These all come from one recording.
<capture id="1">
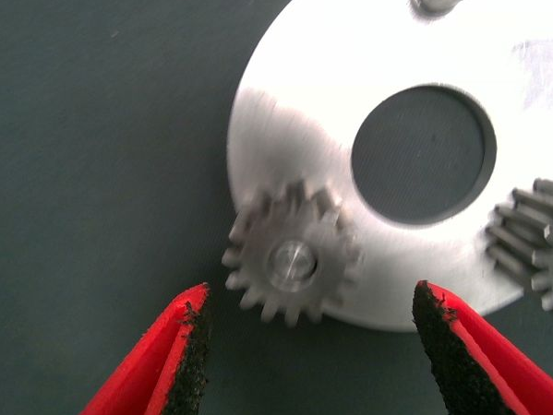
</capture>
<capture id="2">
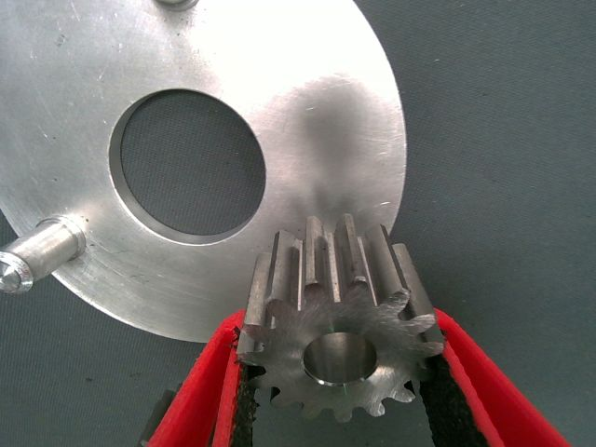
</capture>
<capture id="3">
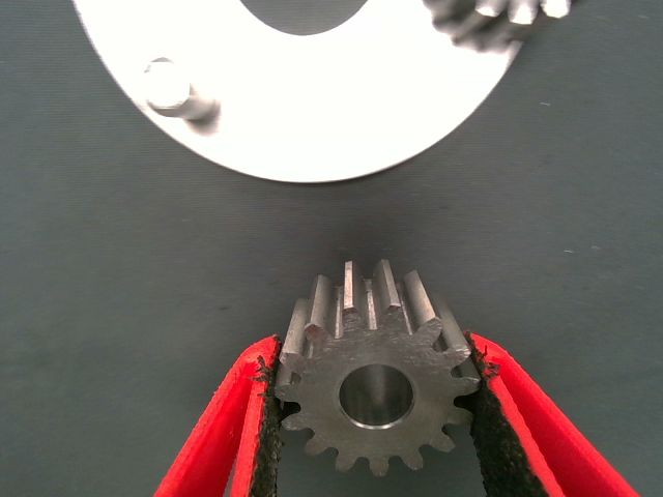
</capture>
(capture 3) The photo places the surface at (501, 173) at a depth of 5.1 inches.
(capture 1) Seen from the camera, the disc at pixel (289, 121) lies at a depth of 4.5 inches.
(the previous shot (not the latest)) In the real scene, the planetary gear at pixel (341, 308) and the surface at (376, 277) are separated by 0.4 inches, point to point.
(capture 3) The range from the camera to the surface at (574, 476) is 2.4 inches.
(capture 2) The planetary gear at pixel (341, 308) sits 2.8 inches from the camera.
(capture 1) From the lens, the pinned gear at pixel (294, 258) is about 4.1 inches away.
